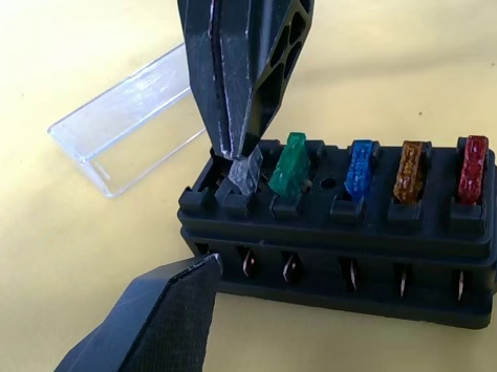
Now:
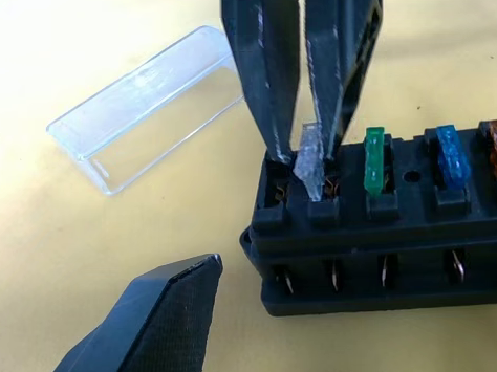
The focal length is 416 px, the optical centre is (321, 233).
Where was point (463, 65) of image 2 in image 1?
[465, 72]
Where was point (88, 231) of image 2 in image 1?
[89, 233]
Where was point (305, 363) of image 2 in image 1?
[307, 367]
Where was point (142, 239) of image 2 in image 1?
[143, 242]
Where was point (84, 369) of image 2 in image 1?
on the gripper
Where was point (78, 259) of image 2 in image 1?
[78, 261]
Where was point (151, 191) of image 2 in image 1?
[153, 193]
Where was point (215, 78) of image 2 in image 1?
hidden
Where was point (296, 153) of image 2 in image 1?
moved
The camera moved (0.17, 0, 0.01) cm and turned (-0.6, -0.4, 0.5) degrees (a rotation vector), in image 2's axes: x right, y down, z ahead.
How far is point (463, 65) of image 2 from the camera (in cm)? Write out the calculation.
Same point in image 1: (465, 72)
Lens distortion: small
Without the rotation = (465, 72) rotated by (0.6, 0.4, -0.5) degrees = (467, 65)
Disparity in x = 467 − 463 = 4 px, too small to triangulate
Estimated depth ≈ 18.7 cm
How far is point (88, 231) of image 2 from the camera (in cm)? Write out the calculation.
Same point in image 1: (89, 233)
Lens distortion: small
Without the rotation = (89, 233) rotated by (0.6, 0.4, -0.5) degrees = (93, 231)
Disparity in x = 93 − 88 = 5 px, too small to triangulate
Estimated depth ≈ 16.5 cm
